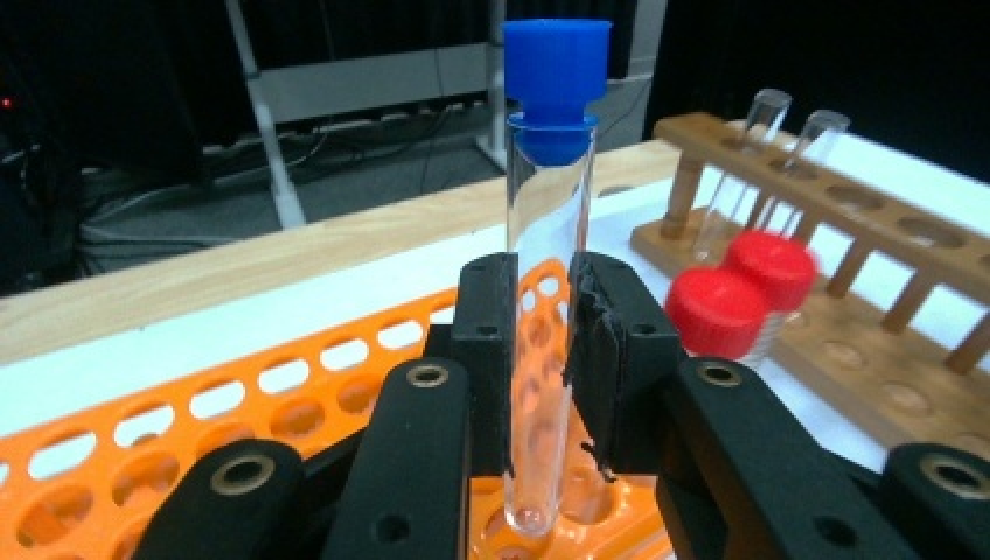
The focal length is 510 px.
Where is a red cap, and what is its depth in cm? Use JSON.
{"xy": [771, 260], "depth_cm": 11.9}
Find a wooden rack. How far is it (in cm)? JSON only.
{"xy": [904, 386], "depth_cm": 22.5}
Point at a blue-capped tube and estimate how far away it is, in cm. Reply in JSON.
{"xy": [554, 47], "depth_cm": 5.9}
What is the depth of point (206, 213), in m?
1.569
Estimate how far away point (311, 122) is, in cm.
197.0
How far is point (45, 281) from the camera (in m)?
1.237
